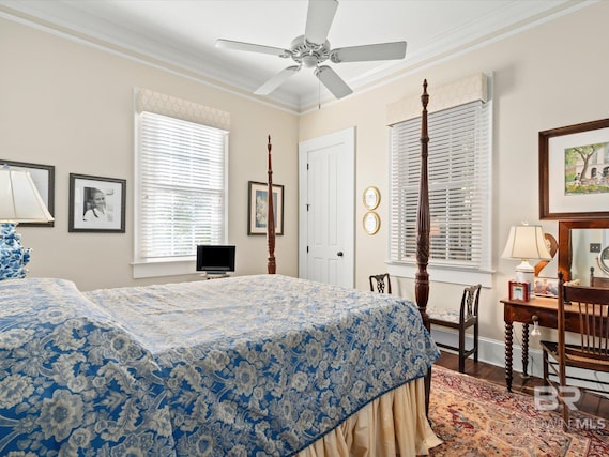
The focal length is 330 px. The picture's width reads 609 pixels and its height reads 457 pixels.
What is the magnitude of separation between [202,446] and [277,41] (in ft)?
12.1

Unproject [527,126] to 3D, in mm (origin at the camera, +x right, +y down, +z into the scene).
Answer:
(1991, -910, 3010)

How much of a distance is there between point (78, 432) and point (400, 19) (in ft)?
12.3

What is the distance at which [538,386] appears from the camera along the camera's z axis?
2695mm

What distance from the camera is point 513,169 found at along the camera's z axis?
3.09m

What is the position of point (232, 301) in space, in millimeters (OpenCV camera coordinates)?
(-412, 416, 1892)

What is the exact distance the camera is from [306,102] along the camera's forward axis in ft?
16.5

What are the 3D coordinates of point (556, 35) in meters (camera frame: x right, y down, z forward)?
(2.12, -1.63, 2.85)

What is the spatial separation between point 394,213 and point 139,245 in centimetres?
290

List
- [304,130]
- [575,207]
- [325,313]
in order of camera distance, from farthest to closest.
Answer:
[304,130] → [575,207] → [325,313]

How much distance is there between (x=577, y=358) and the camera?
7.00 ft

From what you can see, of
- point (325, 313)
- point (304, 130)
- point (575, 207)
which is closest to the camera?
point (325, 313)

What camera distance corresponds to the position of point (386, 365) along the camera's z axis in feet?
5.50

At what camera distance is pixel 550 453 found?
1.89m

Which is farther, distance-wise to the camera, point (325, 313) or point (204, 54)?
point (204, 54)

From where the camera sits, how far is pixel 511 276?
3.09 metres

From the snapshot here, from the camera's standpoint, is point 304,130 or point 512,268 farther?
point 304,130

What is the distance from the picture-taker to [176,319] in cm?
151

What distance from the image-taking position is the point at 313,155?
494cm

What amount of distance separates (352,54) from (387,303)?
181 centimetres

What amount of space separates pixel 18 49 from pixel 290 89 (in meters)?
3.01

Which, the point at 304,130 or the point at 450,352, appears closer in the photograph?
the point at 450,352

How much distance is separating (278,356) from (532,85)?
324 centimetres
